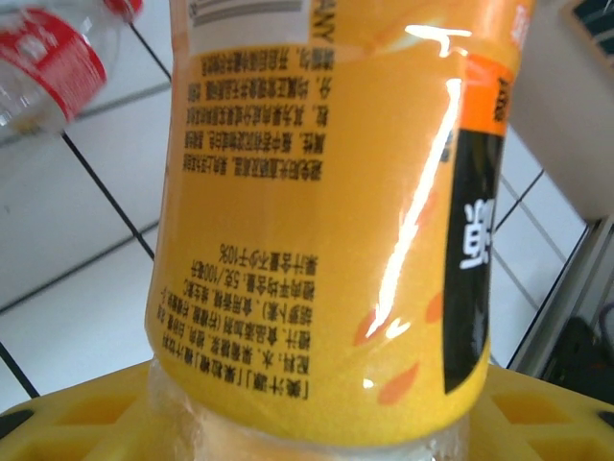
The point at 21,107 is at a depth of 22.6 cm.
Looking through the camera, the point at 26,148 is about 25.9 cm away.
The camera is separated from the point at 529,43 by 51.8 cm.
